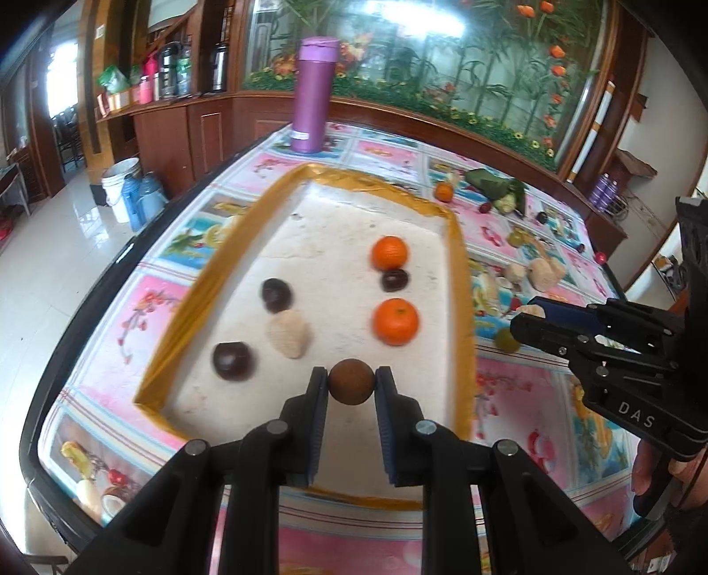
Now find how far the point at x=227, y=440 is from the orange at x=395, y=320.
About 5.4 inches apart.
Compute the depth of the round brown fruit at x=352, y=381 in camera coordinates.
I'd say 4.3 inches.
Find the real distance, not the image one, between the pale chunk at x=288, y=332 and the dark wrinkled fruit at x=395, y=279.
Approximately 4.2 inches.
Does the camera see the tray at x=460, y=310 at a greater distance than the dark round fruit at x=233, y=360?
yes
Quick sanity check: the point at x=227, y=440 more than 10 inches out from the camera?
no
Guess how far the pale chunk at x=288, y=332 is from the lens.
Somewhere near 6.7 inches.
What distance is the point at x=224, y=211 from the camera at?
Somewhere near 10.8 inches.
